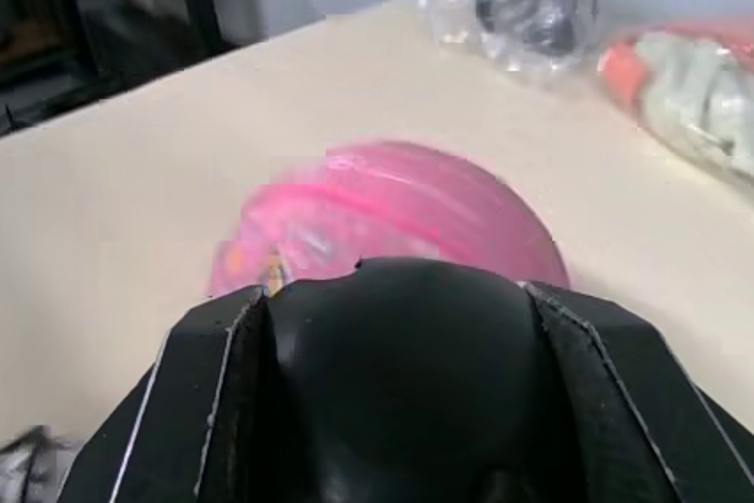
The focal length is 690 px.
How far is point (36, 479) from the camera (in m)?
0.28
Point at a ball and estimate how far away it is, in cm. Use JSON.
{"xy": [379, 208], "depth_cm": 27.9}
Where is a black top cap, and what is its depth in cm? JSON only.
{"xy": [386, 410], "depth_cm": 7.4}
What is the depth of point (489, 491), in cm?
7.2
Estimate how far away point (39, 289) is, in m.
0.53
